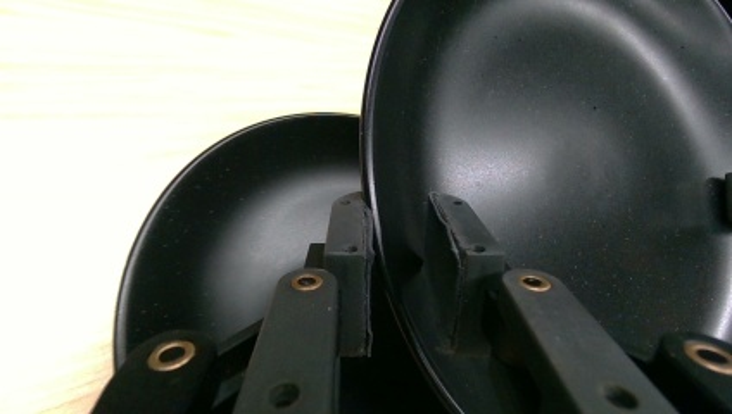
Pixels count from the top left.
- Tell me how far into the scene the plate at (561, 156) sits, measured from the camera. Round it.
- 16 cm.
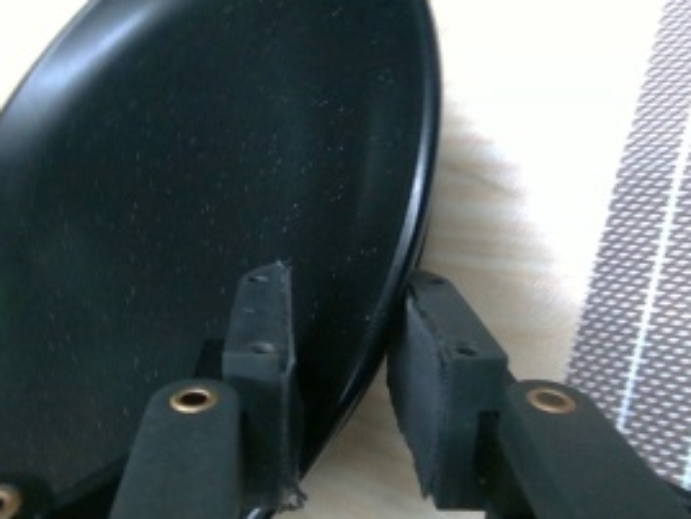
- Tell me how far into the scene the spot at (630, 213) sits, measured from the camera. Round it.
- 14 cm.
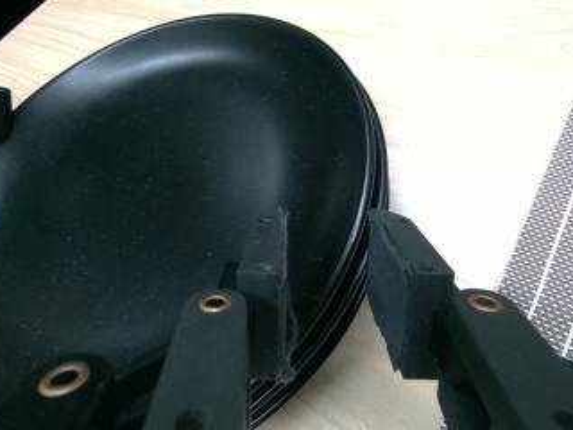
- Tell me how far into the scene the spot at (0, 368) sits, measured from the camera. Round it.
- 17 cm.
